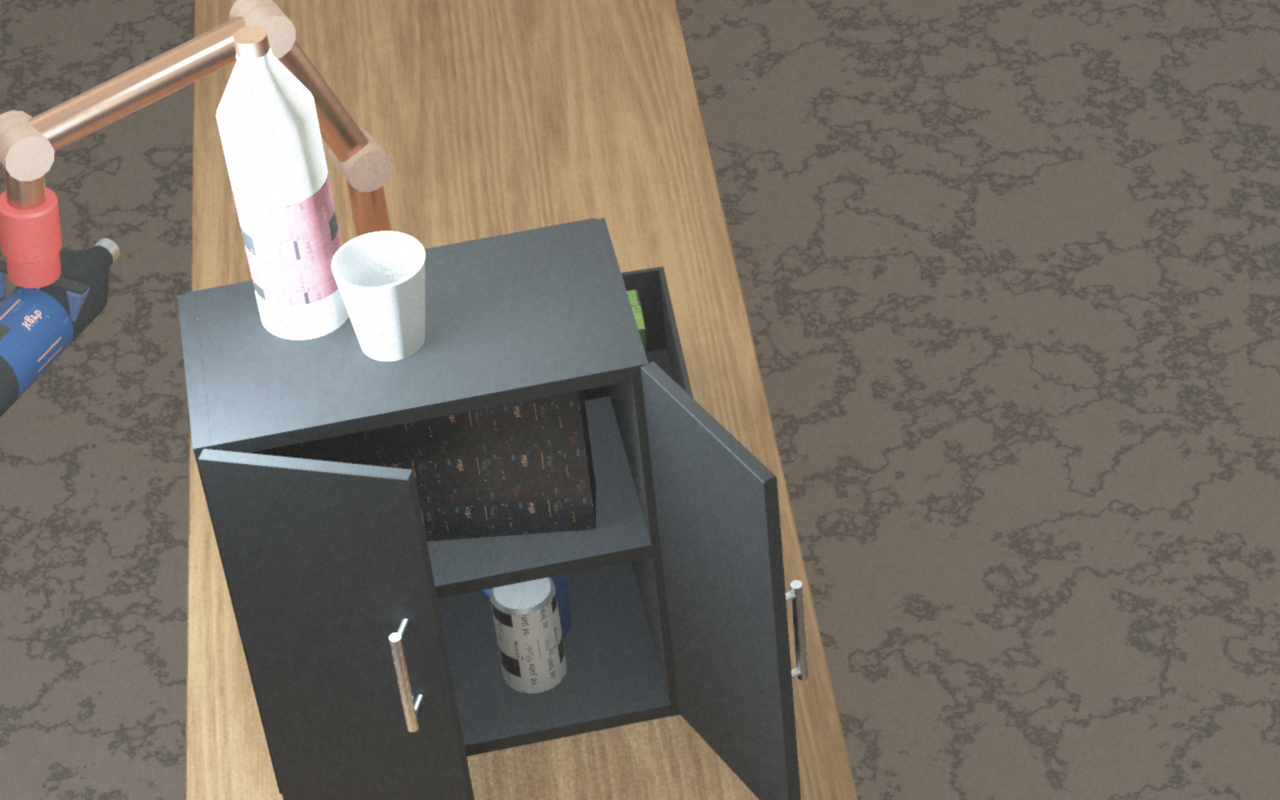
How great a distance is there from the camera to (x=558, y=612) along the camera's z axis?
290.2 centimetres

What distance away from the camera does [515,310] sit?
106.13 inches

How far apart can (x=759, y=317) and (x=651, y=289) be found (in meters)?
1.159

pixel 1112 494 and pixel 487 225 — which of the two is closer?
pixel 487 225

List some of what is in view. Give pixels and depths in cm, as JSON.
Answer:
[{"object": "cup", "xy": [384, 292], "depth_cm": 258.8}, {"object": "can", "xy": [529, 635], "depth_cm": 287.6}]

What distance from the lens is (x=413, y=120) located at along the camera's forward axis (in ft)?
12.362

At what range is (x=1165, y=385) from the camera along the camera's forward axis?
4244mm

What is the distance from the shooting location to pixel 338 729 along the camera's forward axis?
9.112 feet

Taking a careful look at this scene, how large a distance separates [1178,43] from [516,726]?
2453 millimetres

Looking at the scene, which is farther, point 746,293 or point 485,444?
point 746,293

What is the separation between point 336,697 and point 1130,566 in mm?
1556

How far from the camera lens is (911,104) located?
484.5cm

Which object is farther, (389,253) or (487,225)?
(487,225)

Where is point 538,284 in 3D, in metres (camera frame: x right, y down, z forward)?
(-0.096, -0.110, 2.723)

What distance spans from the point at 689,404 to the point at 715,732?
428mm

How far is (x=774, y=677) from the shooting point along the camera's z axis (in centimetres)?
265.0

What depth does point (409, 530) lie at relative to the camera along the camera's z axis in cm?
256.9

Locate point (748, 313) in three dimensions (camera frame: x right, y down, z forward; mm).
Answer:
(169, -134, 4457)
